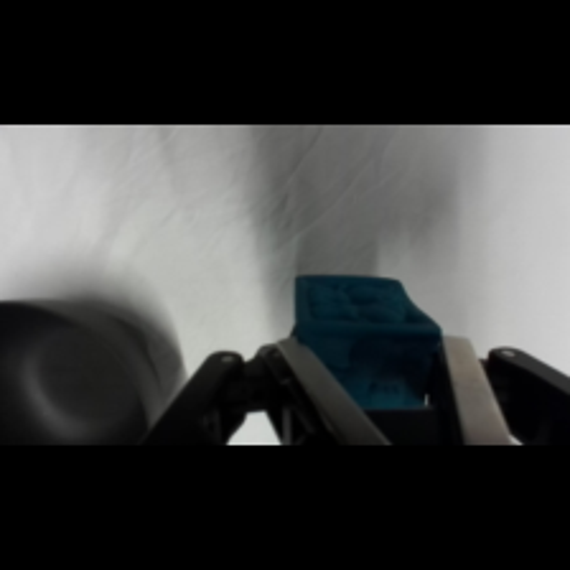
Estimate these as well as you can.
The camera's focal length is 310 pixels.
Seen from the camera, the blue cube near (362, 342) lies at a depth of 0.114 metres.
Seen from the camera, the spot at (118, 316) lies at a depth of 0.254 metres.
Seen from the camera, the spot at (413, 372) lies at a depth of 0.117 metres.
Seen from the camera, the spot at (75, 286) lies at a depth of 0.251 metres.
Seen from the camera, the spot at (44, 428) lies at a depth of 0.270 metres.
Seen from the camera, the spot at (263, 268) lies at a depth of 0.237 metres.
